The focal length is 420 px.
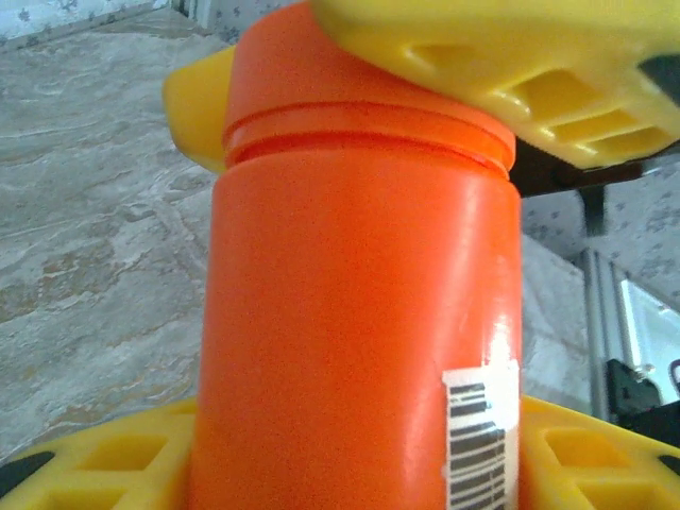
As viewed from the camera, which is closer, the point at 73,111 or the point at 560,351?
the point at 73,111

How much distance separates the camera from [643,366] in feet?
1.720

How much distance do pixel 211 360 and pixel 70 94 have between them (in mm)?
471

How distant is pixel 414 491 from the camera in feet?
0.167

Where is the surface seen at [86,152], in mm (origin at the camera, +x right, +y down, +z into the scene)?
(-237, -94, 378)

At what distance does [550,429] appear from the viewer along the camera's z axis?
0.067 m

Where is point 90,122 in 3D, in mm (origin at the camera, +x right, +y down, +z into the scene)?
(-247, -129, 400)

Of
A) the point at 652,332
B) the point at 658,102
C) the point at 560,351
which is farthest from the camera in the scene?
the point at 652,332

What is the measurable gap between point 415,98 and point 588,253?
0.705 m

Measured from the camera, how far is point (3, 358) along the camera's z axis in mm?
259

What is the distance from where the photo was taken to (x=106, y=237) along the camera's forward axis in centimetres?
33.6

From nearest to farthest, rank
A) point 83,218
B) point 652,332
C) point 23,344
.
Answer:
point 23,344, point 83,218, point 652,332

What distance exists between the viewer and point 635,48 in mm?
40

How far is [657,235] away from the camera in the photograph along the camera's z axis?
607mm

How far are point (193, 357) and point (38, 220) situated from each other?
0.164m

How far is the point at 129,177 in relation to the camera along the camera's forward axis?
1.247ft

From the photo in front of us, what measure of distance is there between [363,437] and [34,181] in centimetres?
39.7

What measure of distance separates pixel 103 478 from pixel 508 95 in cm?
7.3

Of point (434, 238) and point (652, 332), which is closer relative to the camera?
point (434, 238)

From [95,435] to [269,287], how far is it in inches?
1.62

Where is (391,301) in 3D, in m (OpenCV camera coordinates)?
(0.006, 0.006, 0.052)

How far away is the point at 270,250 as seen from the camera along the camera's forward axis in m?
0.054

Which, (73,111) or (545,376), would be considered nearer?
(73,111)
